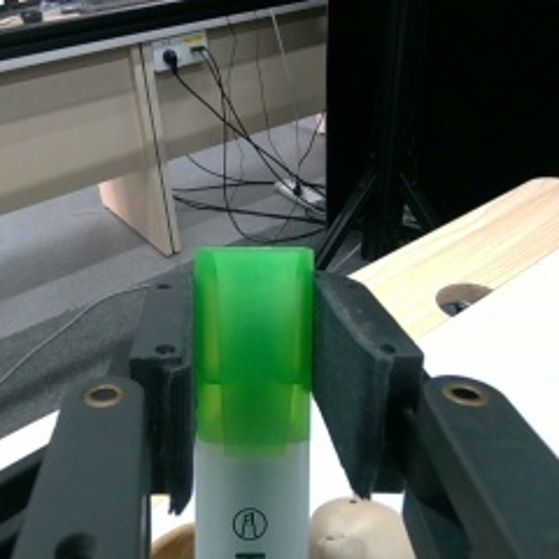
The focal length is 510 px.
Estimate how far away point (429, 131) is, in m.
1.291
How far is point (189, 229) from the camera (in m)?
1.921
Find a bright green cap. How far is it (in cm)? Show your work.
Position in the image: (255, 282)
Opposite edges: (253, 250), (253, 450)
Span in pixels = 450 - 250 = 200 px
Actual span ~ 3.7 cm
Distance from the camera = focal length * actual span / span in pixels = 510 * 3.7 / 200 = 9.4 cm
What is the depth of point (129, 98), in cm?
146.7
